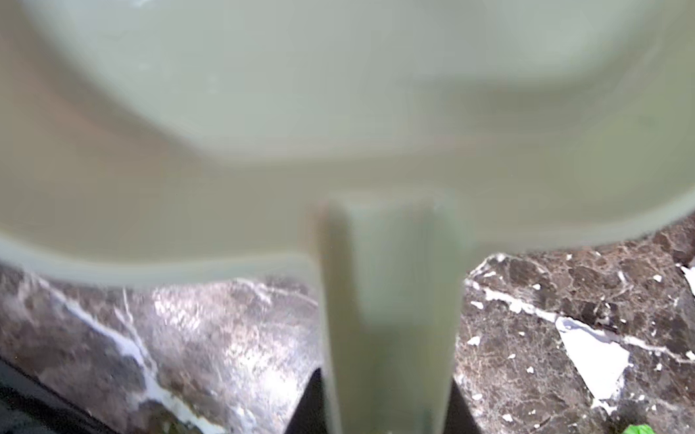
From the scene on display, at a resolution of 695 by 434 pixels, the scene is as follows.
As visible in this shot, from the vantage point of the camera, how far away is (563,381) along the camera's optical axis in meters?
0.33

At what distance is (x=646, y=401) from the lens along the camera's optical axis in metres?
0.33

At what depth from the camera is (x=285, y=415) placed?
316 mm

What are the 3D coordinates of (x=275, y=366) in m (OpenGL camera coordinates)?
(-0.046, -0.088, -0.312)

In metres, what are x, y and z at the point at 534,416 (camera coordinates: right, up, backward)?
(0.132, -0.128, -0.328)

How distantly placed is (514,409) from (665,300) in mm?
136

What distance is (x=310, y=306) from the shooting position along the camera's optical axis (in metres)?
0.31

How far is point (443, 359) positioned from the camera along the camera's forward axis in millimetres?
77

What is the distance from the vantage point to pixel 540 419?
1.078 feet

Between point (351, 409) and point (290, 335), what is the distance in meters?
0.25

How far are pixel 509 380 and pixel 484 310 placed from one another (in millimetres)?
49

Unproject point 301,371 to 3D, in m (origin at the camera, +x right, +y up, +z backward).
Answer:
(-0.029, -0.091, -0.314)

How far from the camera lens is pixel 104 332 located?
30.4 cm

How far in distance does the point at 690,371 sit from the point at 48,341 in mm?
440

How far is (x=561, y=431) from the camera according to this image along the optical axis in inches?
13.01

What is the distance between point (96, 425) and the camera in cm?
30.9
